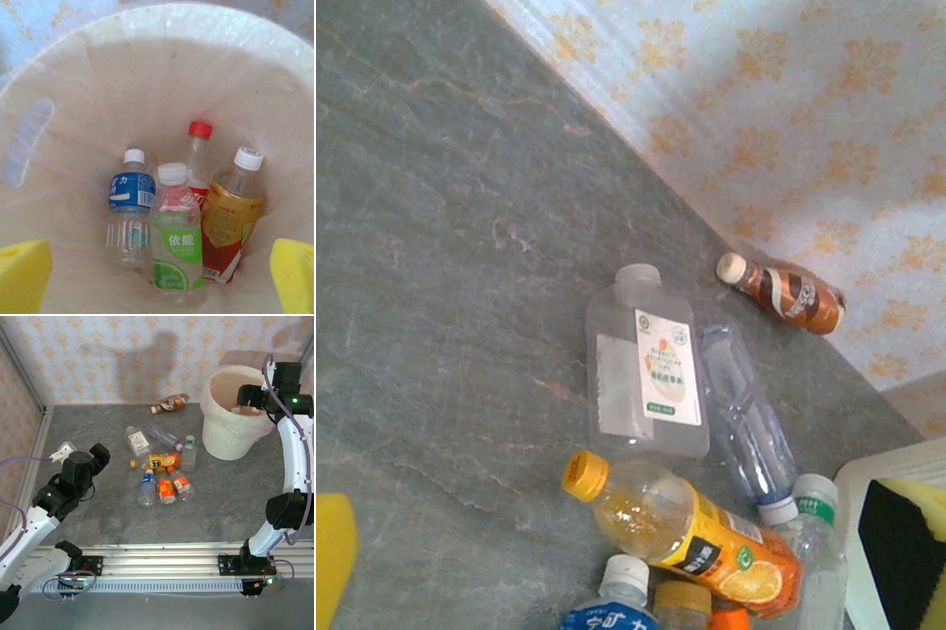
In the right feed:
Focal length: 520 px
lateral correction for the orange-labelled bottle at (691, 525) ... right
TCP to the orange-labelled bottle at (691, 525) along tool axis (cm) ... 18
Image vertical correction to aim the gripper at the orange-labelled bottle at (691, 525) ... down
